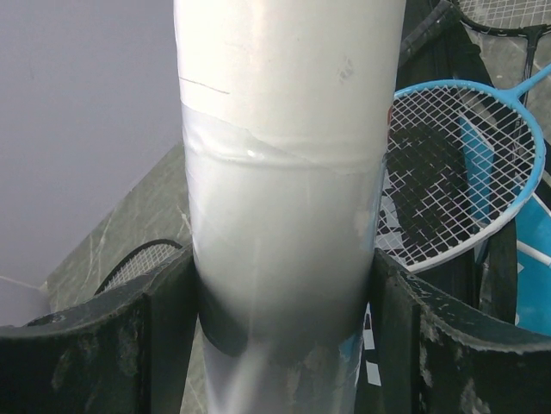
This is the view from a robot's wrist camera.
From the camera's viewpoint, the closer of the point at (145, 101) and the point at (268, 114) is the point at (268, 114).
The direct distance between the point at (231, 270) and the point at (145, 101) works out to 54.9 cm.
The scene depth at the point at (182, 265) is 11.9 cm.
The range from the camera to the point at (239, 191) is 9.5 cm.
From where the picture was taken, the point at (157, 185) is about 62.3 cm away.
The distance from the camera to the point at (231, 270) is 10.5 cm.
In this image, the depth of the point at (400, 346) is roughly 9.5 cm.
Measured point to point, the point at (268, 114) and the point at (400, 346) are 6.8 cm apart.
